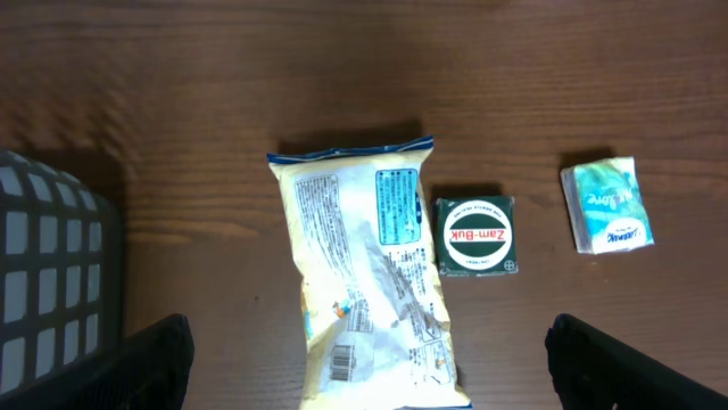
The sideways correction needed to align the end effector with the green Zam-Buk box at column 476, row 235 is 3.5 in right.
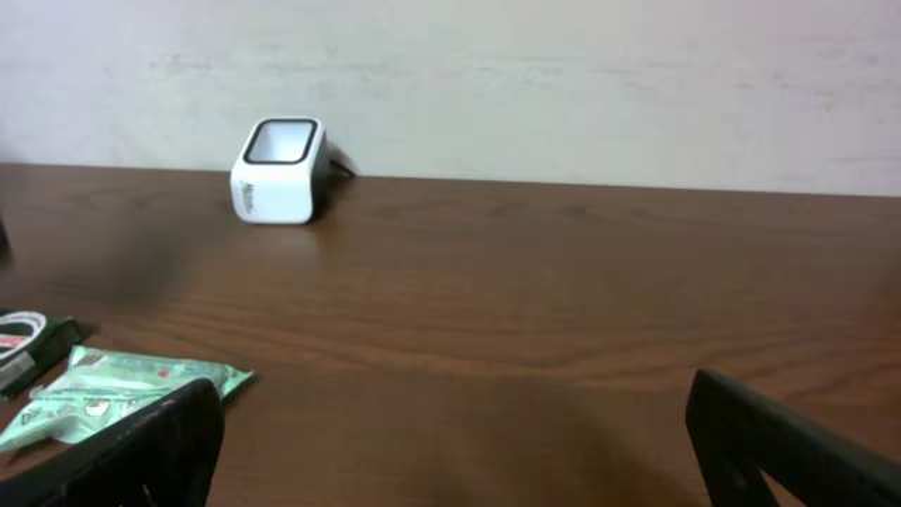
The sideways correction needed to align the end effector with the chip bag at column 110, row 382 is 8.1 in left.
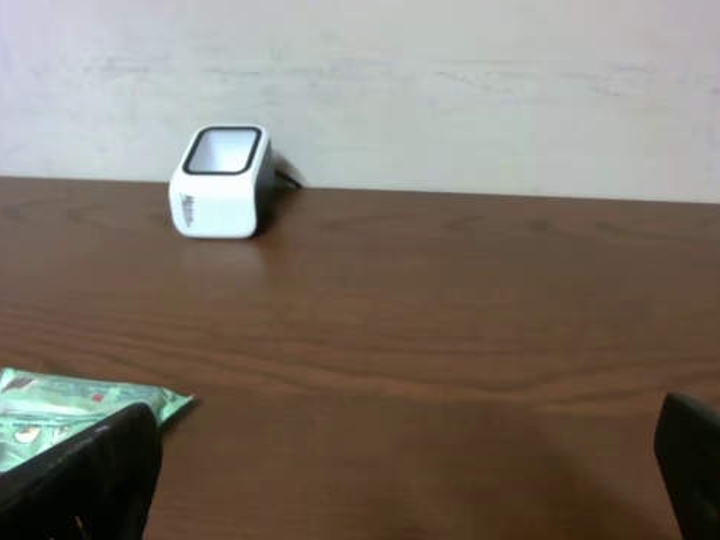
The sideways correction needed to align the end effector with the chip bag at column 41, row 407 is 8.1 in left.
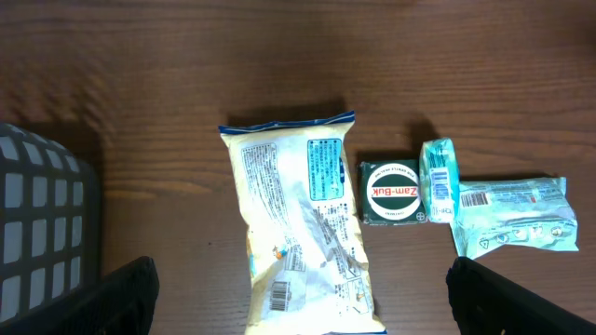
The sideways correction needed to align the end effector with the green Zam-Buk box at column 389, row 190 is 3.5 in right.
